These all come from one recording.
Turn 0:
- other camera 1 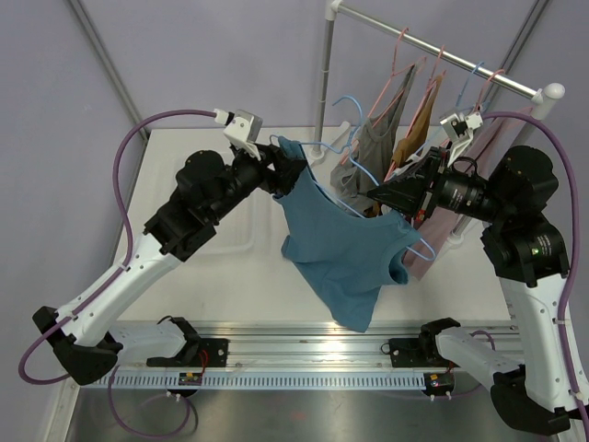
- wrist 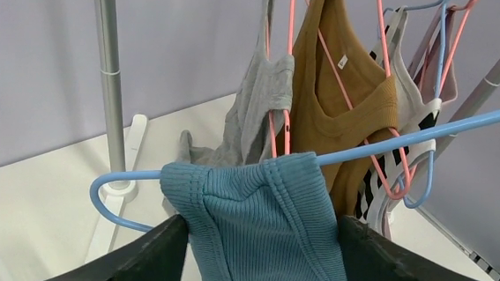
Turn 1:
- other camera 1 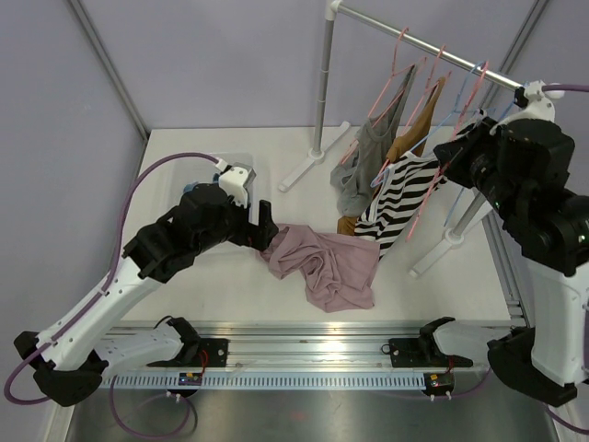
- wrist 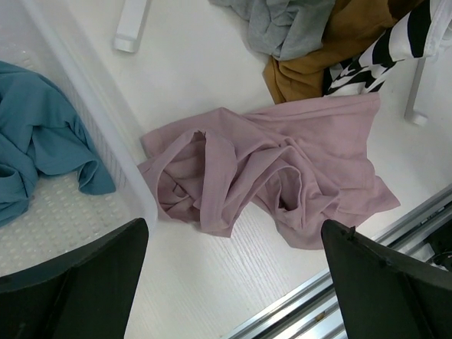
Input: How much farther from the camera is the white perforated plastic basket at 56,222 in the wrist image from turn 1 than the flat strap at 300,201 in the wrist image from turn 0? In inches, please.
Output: 9.6 inches
